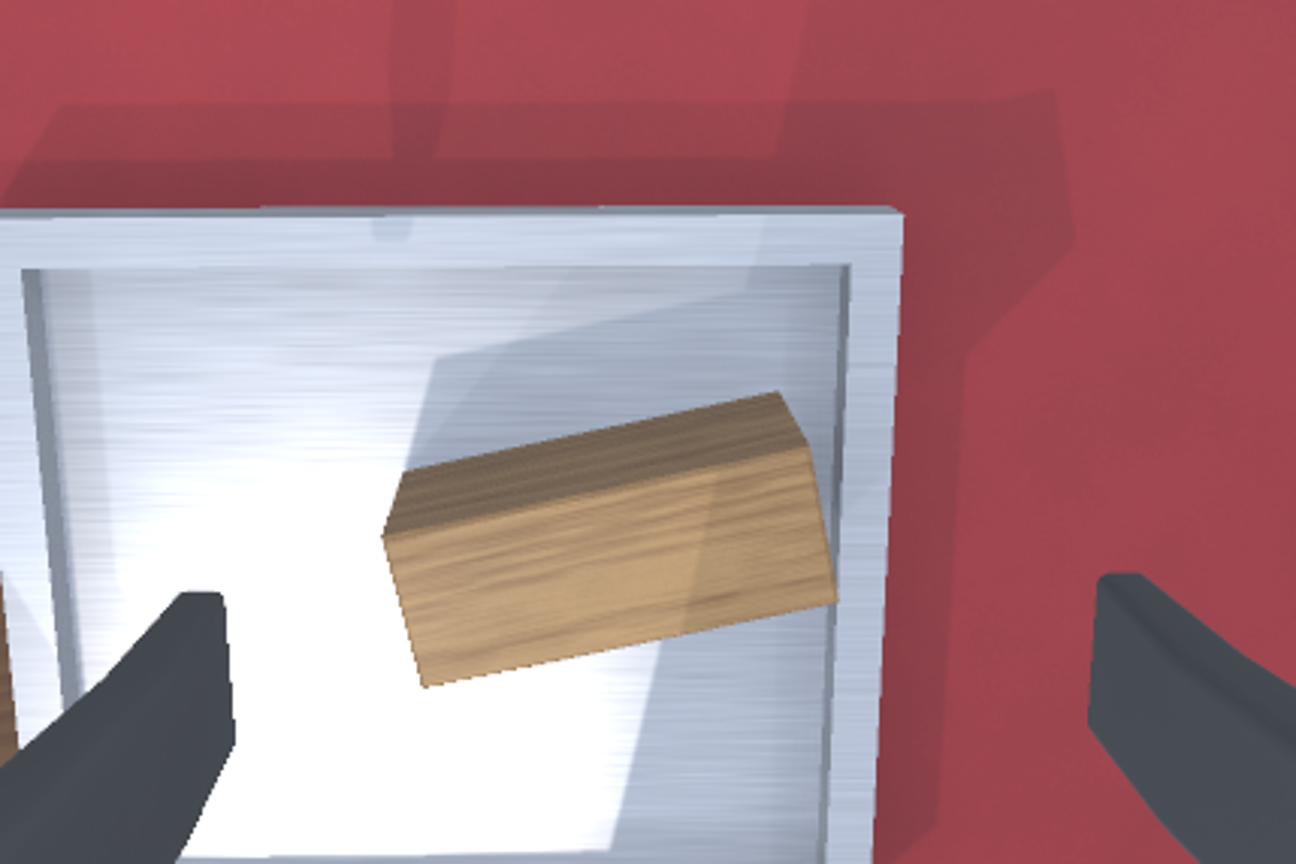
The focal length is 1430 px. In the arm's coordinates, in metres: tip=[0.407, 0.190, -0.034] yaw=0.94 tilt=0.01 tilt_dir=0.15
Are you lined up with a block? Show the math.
Block: pixel (608, 539)
Where the gripper would land: (638, 512)
Gap right in the picture ~ -0.005 m
Gap up in the picture ~ -0.004 m
Picture right, in the arm's axes = (cos(yaw), sin(yaw)) = (cos(0.94), sin(0.94)) = (0.590, 0.808)
Picture up, in the arm's axes = (-sin(yaw), cos(yaw)) = (-0.808, 0.590)
Move = gap right * picture right + gap up * picture up = -0.005 * (0.590, 0.808) + (-0.004) * (-0.808, 0.590) = (0.000, -0.006) m
Target = tip + move = (0.407, 0.190) + (0.000, -0.006) = (0.407, 0.184) m
Length of the move = sqrt(0.000**2 + (-0.006)**2) = 0.006 m
Lined up (within 0.02 m)? 0.006 < 0.02, so yes
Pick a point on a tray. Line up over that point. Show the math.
Tray: pixel (282, 478)
Where the gripper would land: (638, 512)
Gap right in the picture ~ -0.056 m
Gap up in the picture ~ -0.004 m
Picture right, in the arm's axes = (cos(yaw), sin(yaw)) = (cos(0.94), sin(0.94)) = (0.590, 0.808)
Picture up, in the arm's axes = (-sin(yaw), cos(yaw)) = (-0.808, 0.590)
Move = gap right * picture right + gap up * picture up = -0.056 * (0.590, 0.808) + (-0.004) * (-0.808, 0.590) = (-0.030, -0.048) m
Target = tip + move = (0.407, 0.190) + (-0.030, -0.048) = (0.377, 0.142) m
Length of the move = sqrt((-0.030)**2 + (-0.048)**2) = 0.057 m
Already lined up (within 0.02 m)? 0.057 >= 0.02, so no
